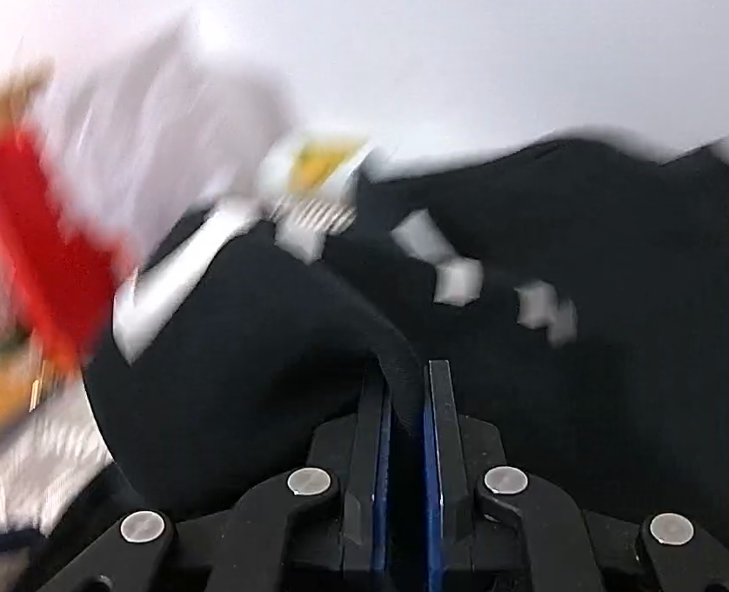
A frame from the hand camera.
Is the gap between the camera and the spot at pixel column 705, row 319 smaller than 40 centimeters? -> Yes
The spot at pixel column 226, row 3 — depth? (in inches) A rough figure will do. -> 17
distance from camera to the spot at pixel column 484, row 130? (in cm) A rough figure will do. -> 37
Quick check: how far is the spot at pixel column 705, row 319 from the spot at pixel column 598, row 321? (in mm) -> 58
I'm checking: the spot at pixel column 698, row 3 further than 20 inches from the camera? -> No
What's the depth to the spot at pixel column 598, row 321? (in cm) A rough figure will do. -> 24
